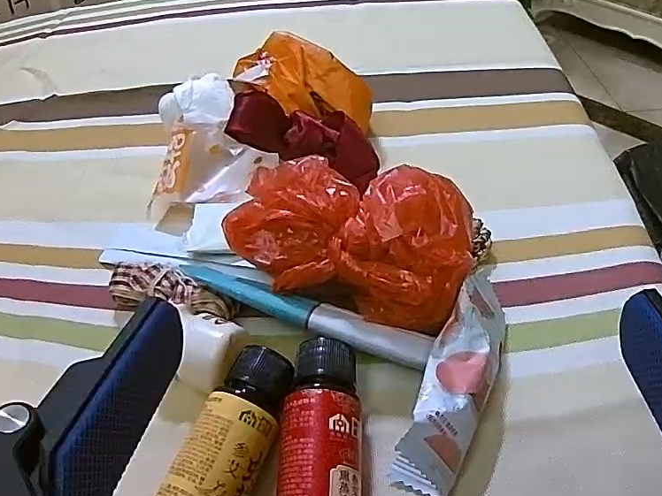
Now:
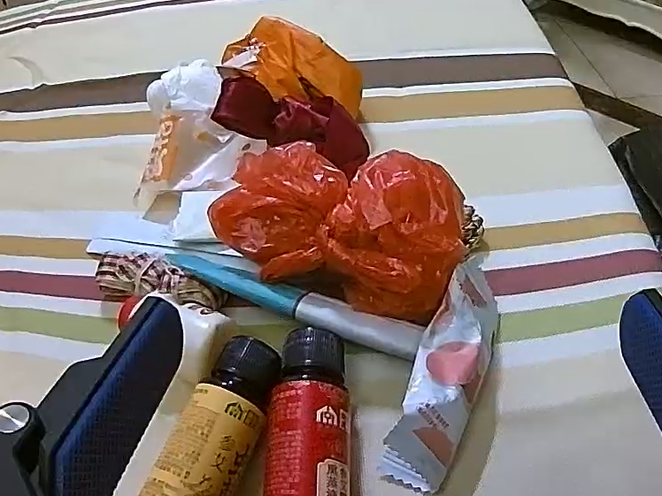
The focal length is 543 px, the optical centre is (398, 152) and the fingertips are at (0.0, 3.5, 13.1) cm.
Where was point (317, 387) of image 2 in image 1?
[329, 396]
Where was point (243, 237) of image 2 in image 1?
[257, 249]
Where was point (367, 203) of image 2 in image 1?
[379, 217]
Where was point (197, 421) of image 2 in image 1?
[211, 429]
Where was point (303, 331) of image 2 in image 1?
[315, 342]
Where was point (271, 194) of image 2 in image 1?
[284, 208]
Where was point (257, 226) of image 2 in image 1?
[270, 239]
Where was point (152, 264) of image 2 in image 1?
[166, 275]
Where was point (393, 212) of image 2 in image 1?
[404, 226]
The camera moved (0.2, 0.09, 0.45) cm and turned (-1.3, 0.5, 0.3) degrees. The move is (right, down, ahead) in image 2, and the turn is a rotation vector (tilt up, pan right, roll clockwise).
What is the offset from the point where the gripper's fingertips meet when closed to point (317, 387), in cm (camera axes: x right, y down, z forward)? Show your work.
In image 1: (329, 396)
Lens distortion: too large to triangulate
Estimated depth ≈ 14.0 cm
Right of the camera ≈ -2.3 cm
Down from the camera ≈ 6.6 cm
Offset = (right, down, depth) − fingertips = (-2.3, 6.6, 14.0) − (0.0, 3.5, 13.1) = (-2.3, 3.1, 0.9) cm
Between the fingers? no
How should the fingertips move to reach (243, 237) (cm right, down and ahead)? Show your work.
In image 1: (257, 249)
Lens distortion: small
Corrected for the turn = (257, 249) rotated by (1.3, -0.5, -0.3) degrees = (253, 237)
Parallax in x = 253 − 243 = 10 px
Pixels from centre = 253 − 398 = -145 px
Depth = (focal length × move right − pixels from centre × move ahead) ÷ parallax = (543 × 0.2 − (-145) × 0.45) ÷ 10 = (108.6 − (-65.25)) ÷ 10 = 173.85 ÷ 10 = 17.4 cm
Right of the camera ≈ -5.2 cm
Down from the camera ≈ 2.8 cm
Offset = (right, down, depth) − fingertips = (-5.2, 2.8, 17.4) − (0.0, 3.5, 13.1) = (-5.2, -0.7, 4.3) cm
Between the fingers? no
